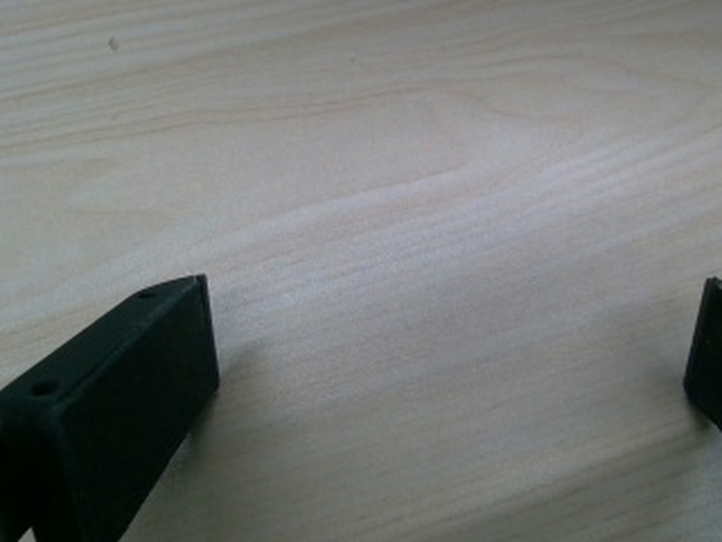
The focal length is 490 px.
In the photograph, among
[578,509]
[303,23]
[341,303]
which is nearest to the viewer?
[578,509]

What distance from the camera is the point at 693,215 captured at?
0.110 meters

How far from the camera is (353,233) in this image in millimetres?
116

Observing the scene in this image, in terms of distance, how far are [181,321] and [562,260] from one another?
80 millimetres

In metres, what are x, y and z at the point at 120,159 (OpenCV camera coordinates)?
(-0.061, -0.029, 0.131)

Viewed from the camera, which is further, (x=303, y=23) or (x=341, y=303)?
(x=303, y=23)

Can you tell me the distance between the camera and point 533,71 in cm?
13.5

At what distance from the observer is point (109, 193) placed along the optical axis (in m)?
0.127

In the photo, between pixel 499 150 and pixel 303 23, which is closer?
pixel 499 150

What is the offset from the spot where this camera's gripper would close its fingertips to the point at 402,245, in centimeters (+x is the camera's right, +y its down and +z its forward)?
(-1.0, -1.4, 0.1)

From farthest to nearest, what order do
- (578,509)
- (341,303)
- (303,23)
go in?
(303,23) > (341,303) > (578,509)

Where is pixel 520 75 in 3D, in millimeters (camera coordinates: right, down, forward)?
(45, -55, 134)

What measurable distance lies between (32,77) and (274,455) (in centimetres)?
12.9

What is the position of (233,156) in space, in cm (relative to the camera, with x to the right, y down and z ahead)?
(-3.2, -2.9, 12.9)

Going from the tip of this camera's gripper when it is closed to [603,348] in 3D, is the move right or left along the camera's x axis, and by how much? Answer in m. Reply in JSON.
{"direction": "right", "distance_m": 0.031}

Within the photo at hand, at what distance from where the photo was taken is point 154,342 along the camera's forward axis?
7.3cm

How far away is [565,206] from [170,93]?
111mm

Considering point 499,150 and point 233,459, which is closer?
point 233,459

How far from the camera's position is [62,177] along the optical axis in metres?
0.130

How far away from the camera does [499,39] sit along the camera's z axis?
142 mm

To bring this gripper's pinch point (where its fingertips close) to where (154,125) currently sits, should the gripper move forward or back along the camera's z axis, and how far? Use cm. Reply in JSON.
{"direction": "forward", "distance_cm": 2.4}

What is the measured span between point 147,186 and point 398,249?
0.065m

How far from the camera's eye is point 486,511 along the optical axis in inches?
3.46

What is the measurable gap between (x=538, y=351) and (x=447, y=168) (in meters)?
0.050

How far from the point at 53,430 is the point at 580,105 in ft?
0.437

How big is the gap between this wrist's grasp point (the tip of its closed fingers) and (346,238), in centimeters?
2.8

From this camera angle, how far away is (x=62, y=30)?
156 mm
